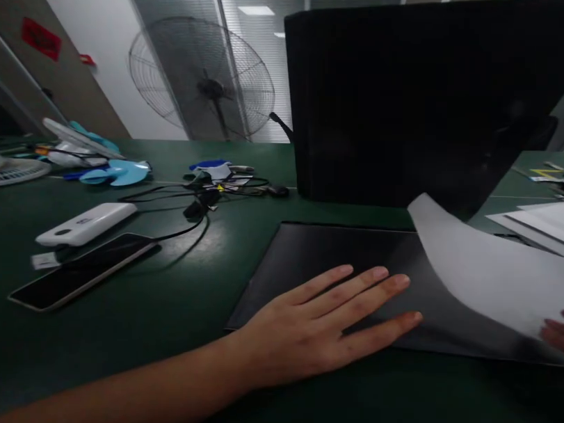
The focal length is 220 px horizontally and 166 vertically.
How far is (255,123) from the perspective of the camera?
274.7 cm

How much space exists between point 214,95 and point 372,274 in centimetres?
184.0

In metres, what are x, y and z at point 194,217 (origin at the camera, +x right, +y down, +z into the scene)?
(-0.179, 0.017, 0.499)

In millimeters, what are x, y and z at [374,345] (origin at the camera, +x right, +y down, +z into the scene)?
(72, 139, 159)

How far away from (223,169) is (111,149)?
22.44 inches

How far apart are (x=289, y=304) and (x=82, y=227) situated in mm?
467

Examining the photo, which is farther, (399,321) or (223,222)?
(223,222)

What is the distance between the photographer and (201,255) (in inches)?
15.60

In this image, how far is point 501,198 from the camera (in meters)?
0.48

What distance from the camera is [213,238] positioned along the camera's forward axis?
43.5cm

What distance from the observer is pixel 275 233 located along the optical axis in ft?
1.40

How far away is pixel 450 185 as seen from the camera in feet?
1.27

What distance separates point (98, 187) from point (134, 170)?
118 millimetres

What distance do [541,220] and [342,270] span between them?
0.54 m

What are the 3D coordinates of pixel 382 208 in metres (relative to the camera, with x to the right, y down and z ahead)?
(0.217, -0.009, 0.438)

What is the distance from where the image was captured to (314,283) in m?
0.20

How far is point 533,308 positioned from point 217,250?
0.45 metres

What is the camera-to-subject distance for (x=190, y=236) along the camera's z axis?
444 millimetres

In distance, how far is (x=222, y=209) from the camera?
551 mm
